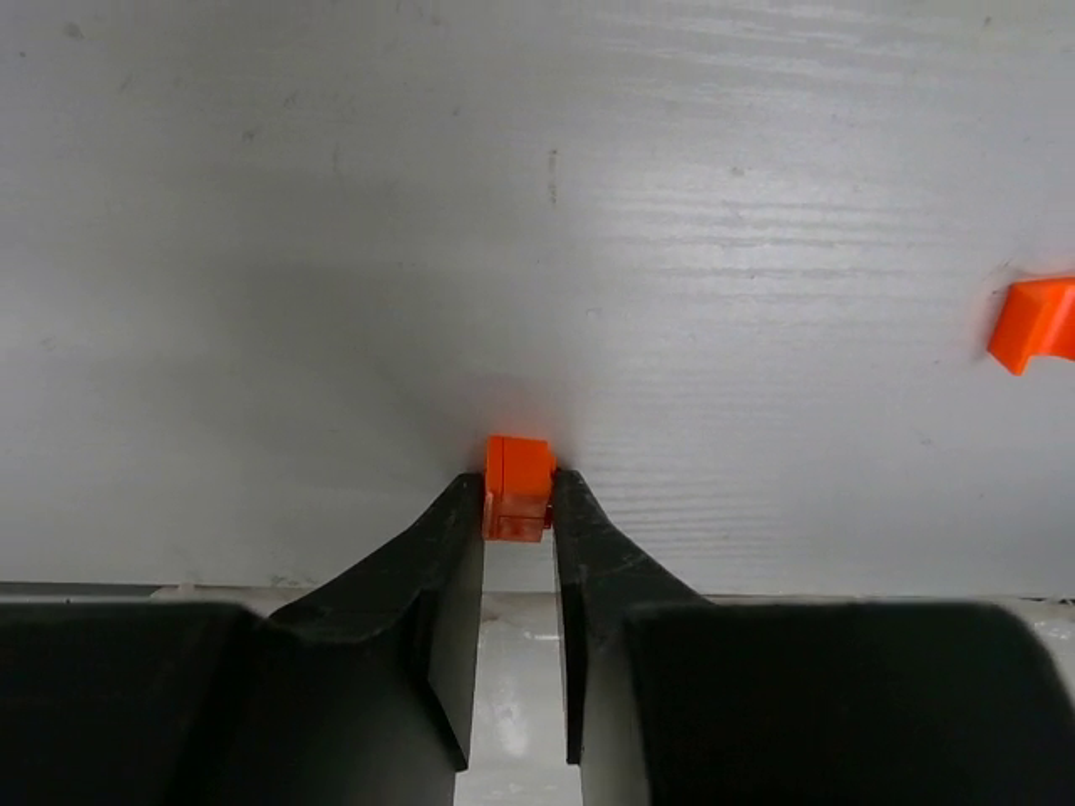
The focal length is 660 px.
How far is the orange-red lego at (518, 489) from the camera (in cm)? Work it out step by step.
Real span: about 2.3 cm
Edges: (515, 541), (521, 439)
Apparent span = sqrt((521 - 515)^2 + (541 - 439)^2) = 102 px
Distance = focal length * real span / apparent span = 660 * 2.3 / 102 = 14.9 cm
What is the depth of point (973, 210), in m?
0.115
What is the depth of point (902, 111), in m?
0.104
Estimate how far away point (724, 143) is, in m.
0.106
